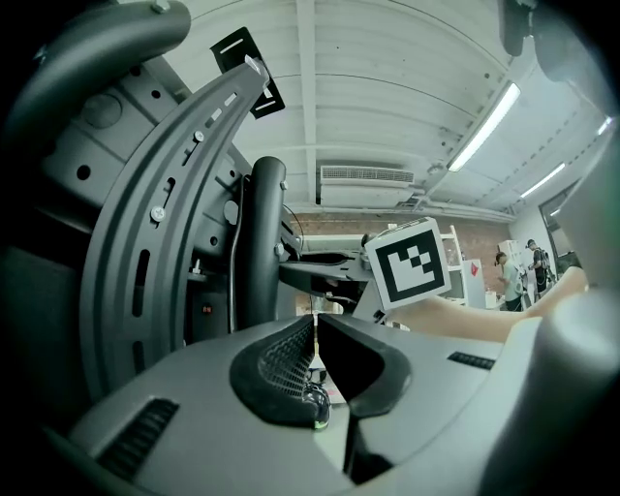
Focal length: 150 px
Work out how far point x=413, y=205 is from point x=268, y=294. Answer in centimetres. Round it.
around 284cm

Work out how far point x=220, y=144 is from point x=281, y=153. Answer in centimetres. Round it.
around 185cm

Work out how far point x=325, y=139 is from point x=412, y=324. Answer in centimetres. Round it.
around 189cm

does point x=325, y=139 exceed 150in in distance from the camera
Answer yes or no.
no

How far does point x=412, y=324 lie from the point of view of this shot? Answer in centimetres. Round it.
around 15cm

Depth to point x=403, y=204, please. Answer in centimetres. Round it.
around 233cm

